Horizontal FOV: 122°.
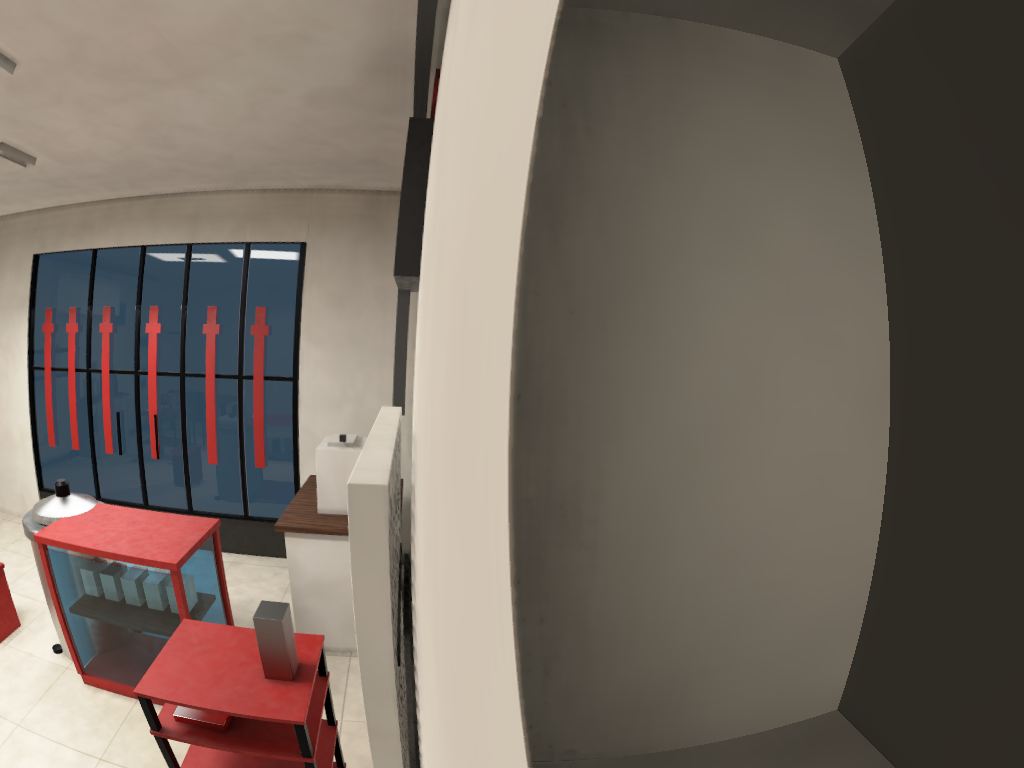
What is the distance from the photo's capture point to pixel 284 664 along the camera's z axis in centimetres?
112.1

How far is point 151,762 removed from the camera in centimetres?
129.4

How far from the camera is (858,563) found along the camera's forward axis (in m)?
0.074

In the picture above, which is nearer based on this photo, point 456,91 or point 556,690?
point 456,91

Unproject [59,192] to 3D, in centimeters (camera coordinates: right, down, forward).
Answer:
(-393.5, -166.5, 262.5)

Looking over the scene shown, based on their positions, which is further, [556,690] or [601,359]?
[556,690]

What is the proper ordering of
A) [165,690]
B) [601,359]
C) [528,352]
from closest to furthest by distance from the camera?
[601,359], [528,352], [165,690]

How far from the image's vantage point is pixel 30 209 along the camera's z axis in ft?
9.276

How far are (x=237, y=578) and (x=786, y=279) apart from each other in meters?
4.212

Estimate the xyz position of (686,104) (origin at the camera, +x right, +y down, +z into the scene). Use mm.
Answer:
(61, -97, 140)

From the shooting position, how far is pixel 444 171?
0.108 metres

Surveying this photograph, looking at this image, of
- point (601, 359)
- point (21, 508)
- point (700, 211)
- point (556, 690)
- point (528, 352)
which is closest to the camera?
point (700, 211)

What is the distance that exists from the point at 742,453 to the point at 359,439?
310.8 cm

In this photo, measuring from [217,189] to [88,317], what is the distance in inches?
67.72

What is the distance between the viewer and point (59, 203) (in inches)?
113.66

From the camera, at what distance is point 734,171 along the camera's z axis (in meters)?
0.119

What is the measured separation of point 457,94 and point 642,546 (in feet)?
0.514

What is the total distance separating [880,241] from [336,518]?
2.942m

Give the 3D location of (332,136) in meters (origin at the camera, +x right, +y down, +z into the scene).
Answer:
(-1.080, -1.489, 2.499)

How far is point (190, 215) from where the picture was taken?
329.8 centimetres

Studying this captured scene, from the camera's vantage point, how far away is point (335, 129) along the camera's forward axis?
2.401 m

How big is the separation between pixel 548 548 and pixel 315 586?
2.783m
